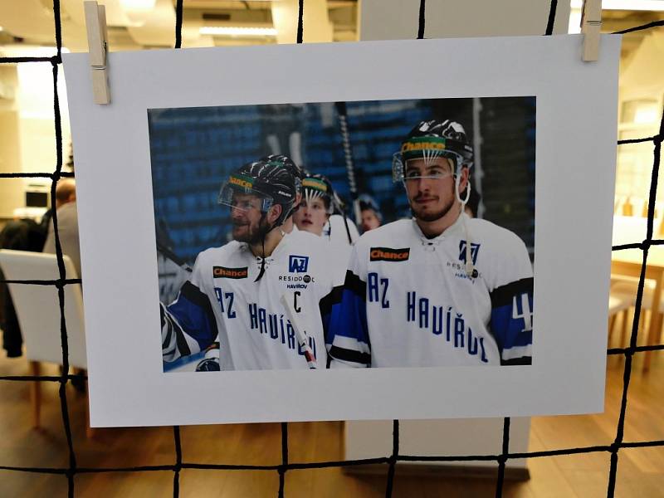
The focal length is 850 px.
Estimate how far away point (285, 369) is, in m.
0.68
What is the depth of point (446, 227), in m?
0.66
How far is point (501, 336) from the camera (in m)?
0.68
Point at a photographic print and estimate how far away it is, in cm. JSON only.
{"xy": [346, 231], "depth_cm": 66.0}
